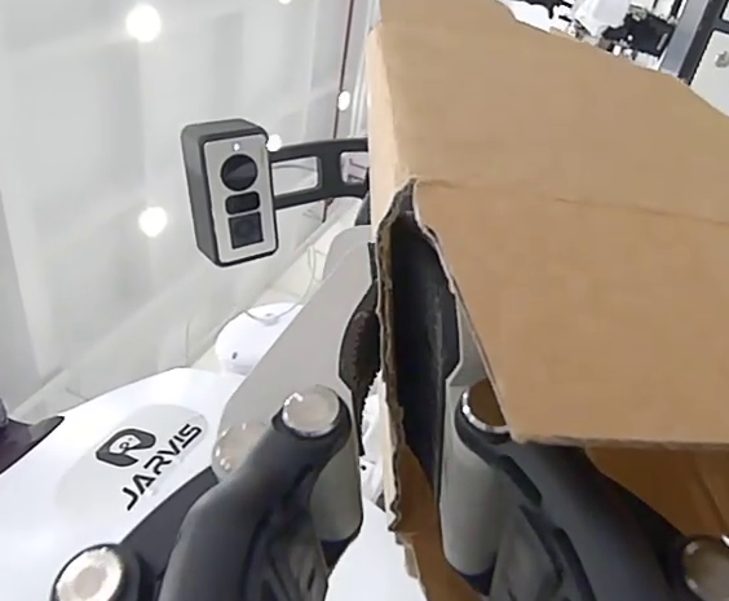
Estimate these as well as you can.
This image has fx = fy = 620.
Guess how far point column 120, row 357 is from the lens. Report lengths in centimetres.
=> 506.6
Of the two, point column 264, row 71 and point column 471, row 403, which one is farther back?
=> point column 264, row 71
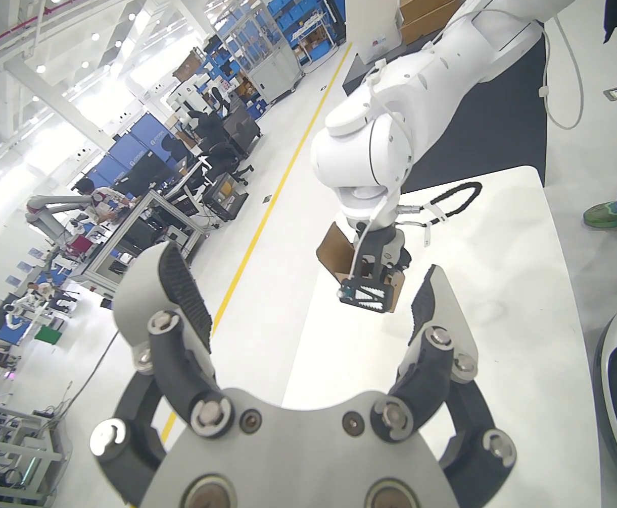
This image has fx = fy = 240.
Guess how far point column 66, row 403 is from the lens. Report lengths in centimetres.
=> 299.7
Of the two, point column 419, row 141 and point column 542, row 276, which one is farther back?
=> point column 542, row 276
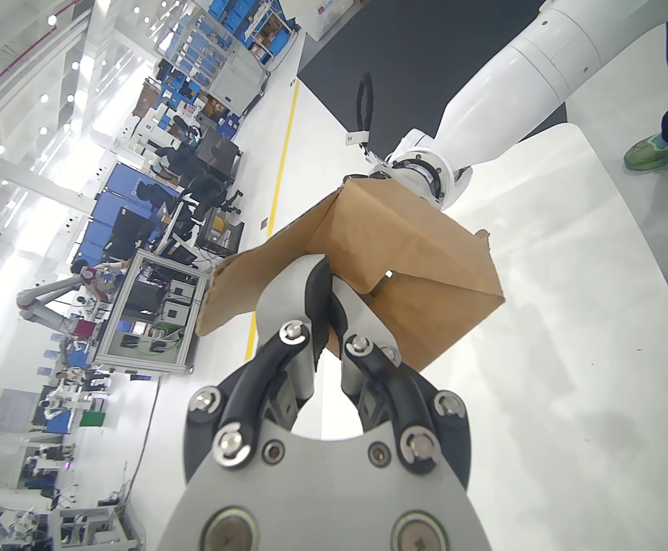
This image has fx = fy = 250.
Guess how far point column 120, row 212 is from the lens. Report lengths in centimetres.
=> 246.5
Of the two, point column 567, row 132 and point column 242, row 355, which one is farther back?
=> point column 242, row 355
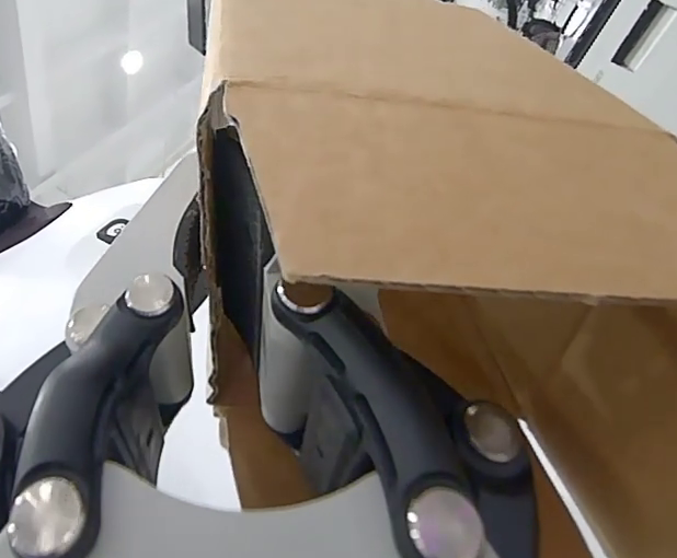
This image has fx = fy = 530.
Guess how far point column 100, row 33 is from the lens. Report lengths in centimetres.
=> 388.9
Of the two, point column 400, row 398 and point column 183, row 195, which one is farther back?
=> point column 183, row 195
